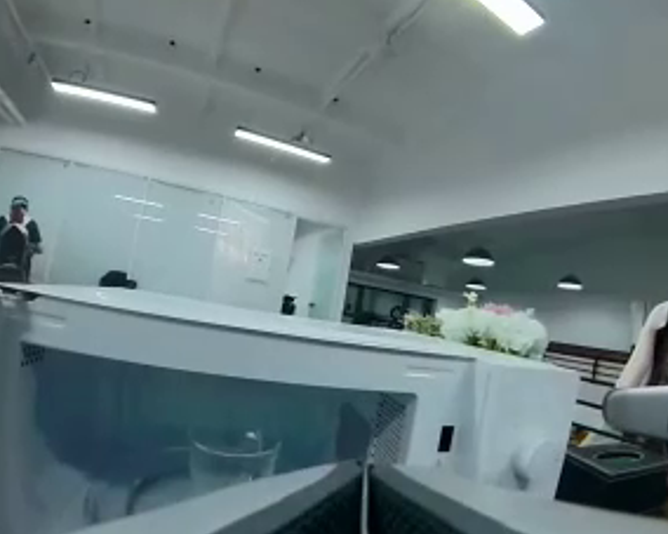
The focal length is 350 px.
Can you see the cup? Write 1 for yes and 0 for no.
1
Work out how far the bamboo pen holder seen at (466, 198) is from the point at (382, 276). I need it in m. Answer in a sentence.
This image doesn't seem to have a bamboo pen holder in it.
